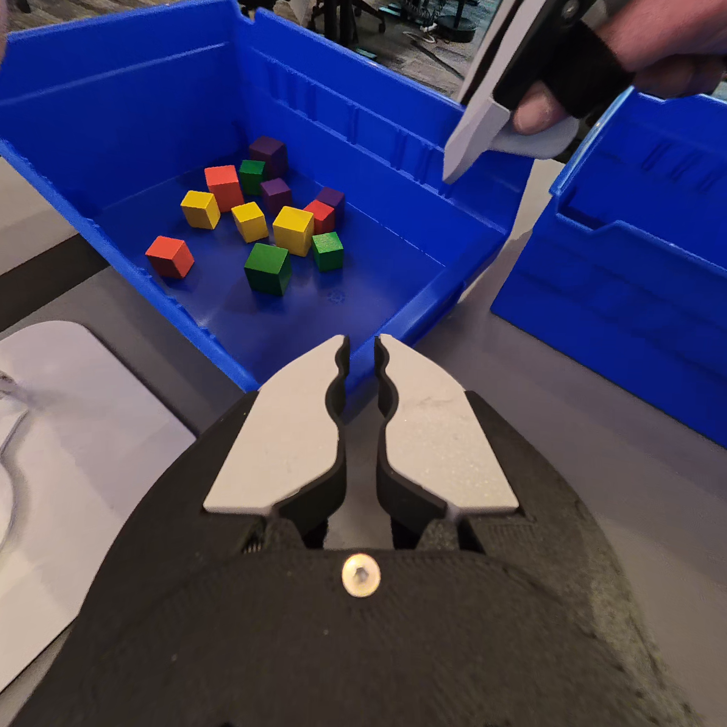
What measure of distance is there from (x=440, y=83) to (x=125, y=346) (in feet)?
10.32

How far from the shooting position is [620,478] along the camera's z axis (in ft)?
0.63

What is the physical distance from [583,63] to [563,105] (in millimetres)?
15

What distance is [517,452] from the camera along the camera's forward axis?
0.244 ft

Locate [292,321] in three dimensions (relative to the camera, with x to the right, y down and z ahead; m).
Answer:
(-0.052, -0.031, 0.224)

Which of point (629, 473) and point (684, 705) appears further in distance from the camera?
point (629, 473)

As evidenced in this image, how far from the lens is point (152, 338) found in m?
0.21

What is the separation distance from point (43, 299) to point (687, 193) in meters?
0.52

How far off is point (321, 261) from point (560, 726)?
241mm

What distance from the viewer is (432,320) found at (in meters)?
0.19

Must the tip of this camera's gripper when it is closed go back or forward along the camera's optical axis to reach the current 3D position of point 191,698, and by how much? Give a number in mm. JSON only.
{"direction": "back", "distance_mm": 105}

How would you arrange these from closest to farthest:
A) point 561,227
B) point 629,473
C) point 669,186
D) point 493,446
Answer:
point 493,446, point 561,227, point 629,473, point 669,186

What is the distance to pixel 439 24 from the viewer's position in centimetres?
278.6

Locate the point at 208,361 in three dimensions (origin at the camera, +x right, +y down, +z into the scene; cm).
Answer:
(-10.4, -0.1, 20.6)

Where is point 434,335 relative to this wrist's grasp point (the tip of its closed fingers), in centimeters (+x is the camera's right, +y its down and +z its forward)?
(5.4, -1.1, 8.9)

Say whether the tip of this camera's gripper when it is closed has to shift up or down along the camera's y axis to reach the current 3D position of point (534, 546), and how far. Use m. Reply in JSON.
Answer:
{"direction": "down", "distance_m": 0.044}

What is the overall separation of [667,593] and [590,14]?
0.932 feet

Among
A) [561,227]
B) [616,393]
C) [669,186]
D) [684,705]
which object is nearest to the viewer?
[684,705]

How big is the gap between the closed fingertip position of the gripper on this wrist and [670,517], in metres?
0.22

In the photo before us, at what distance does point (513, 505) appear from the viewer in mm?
63

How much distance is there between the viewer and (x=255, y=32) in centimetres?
24.2

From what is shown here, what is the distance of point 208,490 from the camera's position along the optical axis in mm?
66

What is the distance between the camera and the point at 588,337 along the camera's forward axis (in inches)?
8.16

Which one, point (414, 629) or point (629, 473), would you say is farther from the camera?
point (629, 473)

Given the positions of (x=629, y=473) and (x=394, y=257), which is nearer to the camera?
(x=629, y=473)

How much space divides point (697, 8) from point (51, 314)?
1.218 ft

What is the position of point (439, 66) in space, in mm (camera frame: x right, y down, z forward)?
(626, -2451, 2516)
